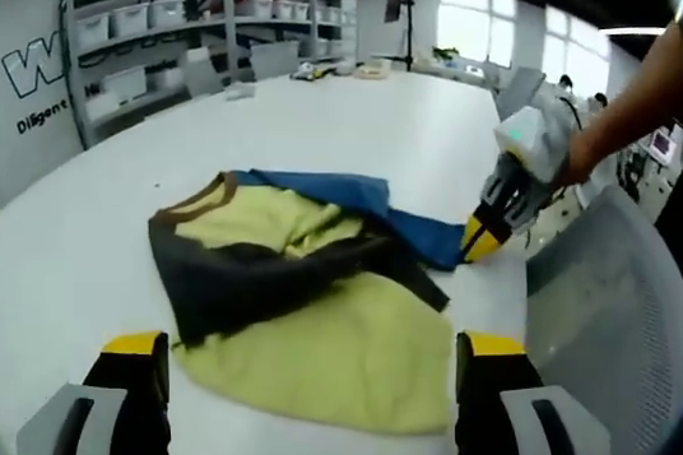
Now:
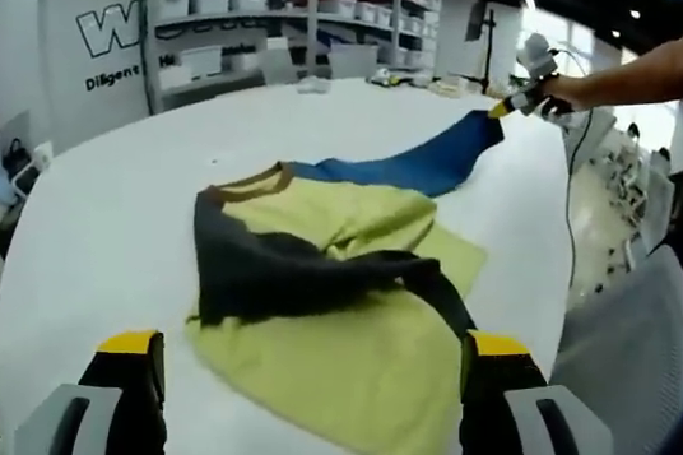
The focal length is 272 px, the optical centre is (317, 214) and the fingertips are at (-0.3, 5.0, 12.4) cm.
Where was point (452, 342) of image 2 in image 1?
[424, 310]
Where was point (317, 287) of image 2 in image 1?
[285, 287]
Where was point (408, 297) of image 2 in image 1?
[371, 278]
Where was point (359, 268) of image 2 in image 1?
[319, 261]
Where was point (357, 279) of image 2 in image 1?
[320, 272]
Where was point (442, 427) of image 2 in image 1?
[438, 387]
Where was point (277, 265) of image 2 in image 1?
[241, 275]
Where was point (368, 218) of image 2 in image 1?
[317, 213]
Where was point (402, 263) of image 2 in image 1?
[358, 248]
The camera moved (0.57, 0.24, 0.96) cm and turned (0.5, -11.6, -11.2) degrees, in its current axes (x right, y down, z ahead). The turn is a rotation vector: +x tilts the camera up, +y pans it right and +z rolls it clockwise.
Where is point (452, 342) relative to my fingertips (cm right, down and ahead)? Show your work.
Match in image 1: (424, 310)
Lens distortion: too large to triangulate
Depth ≈ 18.8 cm
Right of the camera ≈ 11.3 cm
Down from the camera ≈ 10.6 cm
Offset = (right, down, depth) - fingertips = (11.3, 10.6, 18.8) - (-0.3, 5.0, 12.4) = (11.6, 5.6, 6.4) cm
If I closed now, would that point be between the fingertips? no
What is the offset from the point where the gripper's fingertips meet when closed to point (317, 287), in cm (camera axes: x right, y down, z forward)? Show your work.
Match in image 1: (285, 287)
Lens distortion: small
Corrected for the turn = (285, 287) rotated by (-0.5, 11.6, 11.2) degrees = (326, 287)
Shift in x = 326 - 317 = 9 px, too small to triangulate
Depth ≈ 21.8 cm
Right of the camera = (x - centre x) · depth / focal length = (317 - 317) · 21.8 / 272 = 0.0 cm
Down from the camera = (y - centre y) · depth / focal length = (287 - 214) · 21.8 / 272 = 5.9 cm
Offset = (right, down, depth) - fingertips = (0.0, 5.9, 21.8) - (-0.3, 5.0, 12.4) = (0.3, 0.9, 9.4) cm
If I closed now, would that point be between the fingertips? no
